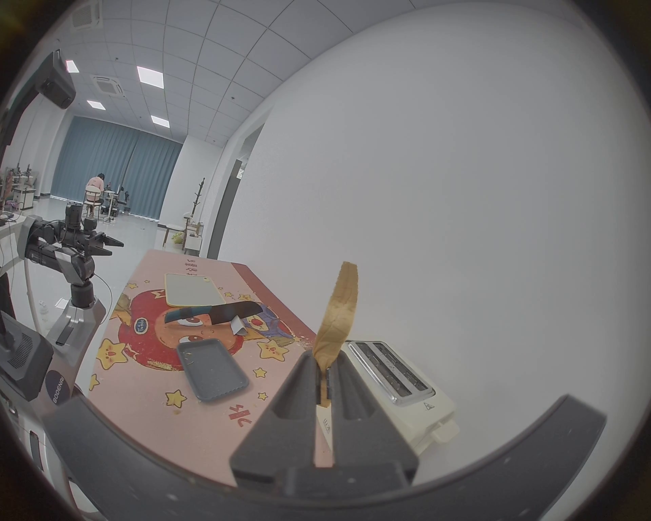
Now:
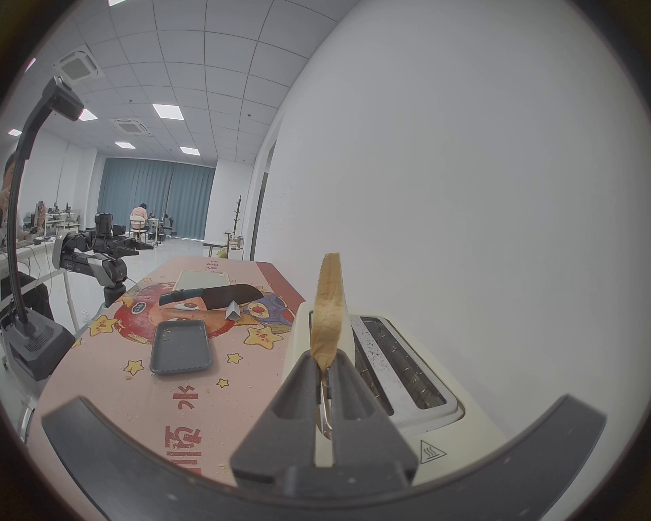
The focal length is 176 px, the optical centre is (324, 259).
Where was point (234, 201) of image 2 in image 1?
[196, 183]
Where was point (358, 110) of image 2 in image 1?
[366, 152]
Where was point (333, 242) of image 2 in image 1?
[327, 267]
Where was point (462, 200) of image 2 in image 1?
[438, 269]
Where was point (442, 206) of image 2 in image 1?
[424, 269]
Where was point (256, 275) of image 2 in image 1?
[238, 280]
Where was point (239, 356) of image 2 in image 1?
[263, 370]
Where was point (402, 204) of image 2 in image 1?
[394, 257]
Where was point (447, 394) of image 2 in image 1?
[427, 384]
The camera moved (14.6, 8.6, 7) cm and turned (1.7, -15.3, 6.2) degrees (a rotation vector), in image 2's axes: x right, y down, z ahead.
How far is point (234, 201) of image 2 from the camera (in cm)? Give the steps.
In image 1: (196, 183)
Lens distortion: too large to triangulate
Depth ≈ 482.9 cm
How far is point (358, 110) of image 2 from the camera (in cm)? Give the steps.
In image 1: (366, 152)
Lens distortion: too large to triangulate
Depth ≈ 45.0 cm
